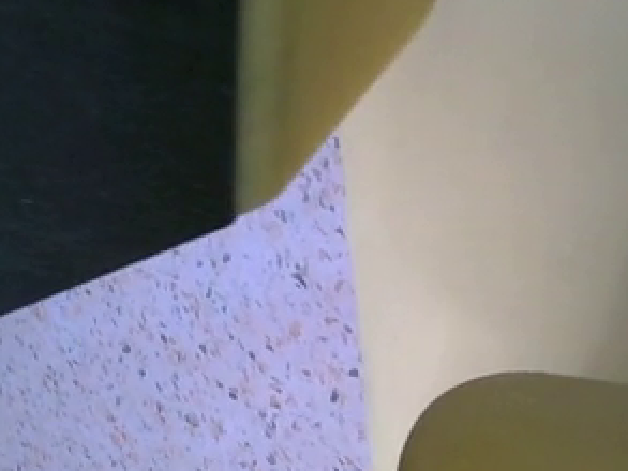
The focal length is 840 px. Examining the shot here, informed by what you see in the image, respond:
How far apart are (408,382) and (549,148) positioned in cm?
5.0

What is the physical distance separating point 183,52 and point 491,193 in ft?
0.18

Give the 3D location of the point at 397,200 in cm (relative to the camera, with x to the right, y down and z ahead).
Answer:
(1.3, -0.5, 13.0)

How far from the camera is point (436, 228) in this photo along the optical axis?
4.91 inches

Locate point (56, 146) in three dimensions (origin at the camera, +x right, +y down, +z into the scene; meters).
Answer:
(-0.023, -0.008, 0.076)

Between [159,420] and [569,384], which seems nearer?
[569,384]

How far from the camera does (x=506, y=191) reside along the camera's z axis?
0.11 m

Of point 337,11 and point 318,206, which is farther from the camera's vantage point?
point 318,206

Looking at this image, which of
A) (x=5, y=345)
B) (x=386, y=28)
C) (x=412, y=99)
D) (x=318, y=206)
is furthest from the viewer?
(x=5, y=345)

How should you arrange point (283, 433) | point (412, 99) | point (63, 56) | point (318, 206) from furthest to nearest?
point (283, 433) > point (318, 206) > point (412, 99) > point (63, 56)

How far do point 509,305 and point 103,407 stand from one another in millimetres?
147

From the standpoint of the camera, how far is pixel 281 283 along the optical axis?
158 mm

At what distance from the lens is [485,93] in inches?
4.42

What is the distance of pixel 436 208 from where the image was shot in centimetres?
12.4

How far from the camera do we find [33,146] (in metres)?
0.07

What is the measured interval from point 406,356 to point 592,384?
36 mm

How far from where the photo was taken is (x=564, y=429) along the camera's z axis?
0.11 m

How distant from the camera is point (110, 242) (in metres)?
0.09

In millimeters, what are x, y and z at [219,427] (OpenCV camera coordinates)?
(-20, 42, 188)

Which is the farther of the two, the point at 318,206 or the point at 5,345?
the point at 5,345

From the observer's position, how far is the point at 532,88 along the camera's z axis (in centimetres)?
10.6

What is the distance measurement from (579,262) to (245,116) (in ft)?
0.17

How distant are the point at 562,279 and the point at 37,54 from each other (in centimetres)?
7.1
